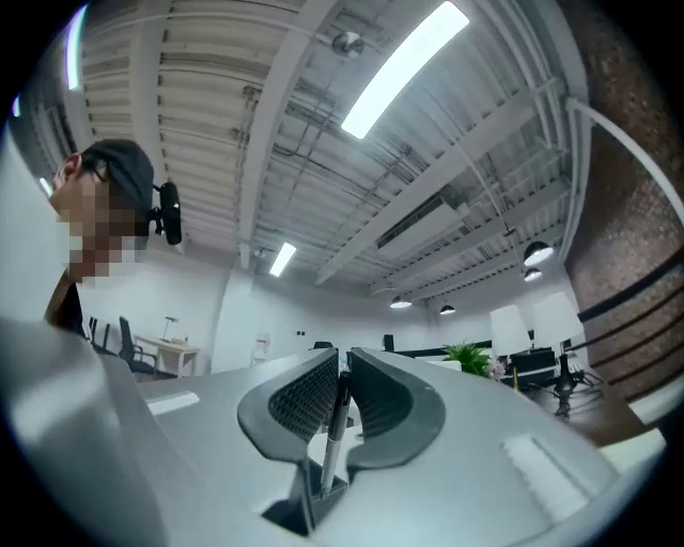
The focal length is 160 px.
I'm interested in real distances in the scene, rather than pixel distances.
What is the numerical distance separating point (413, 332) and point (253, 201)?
5.588m

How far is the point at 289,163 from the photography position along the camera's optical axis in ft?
5.836

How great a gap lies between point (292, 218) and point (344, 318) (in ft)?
9.206

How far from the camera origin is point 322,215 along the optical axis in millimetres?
2581

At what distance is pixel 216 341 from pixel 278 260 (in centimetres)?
210.1

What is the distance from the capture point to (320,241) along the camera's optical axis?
3.185m

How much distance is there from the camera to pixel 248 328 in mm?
2974

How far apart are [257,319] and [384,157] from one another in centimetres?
372.3

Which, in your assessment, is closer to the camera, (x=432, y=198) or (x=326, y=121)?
(x=326, y=121)

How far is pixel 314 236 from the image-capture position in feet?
9.993

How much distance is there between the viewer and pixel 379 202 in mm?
2339

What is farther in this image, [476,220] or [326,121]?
[476,220]

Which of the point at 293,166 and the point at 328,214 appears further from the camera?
the point at 328,214

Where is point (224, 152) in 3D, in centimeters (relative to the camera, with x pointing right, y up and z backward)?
(-150.7, 148.5, -148.6)

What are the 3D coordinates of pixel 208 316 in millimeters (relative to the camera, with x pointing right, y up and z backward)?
(-2803, -976, -2695)

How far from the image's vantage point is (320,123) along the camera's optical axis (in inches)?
53.64

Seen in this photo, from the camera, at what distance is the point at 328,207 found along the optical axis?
2444mm

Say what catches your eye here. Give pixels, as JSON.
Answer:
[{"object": "pen", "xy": [333, 422]}]
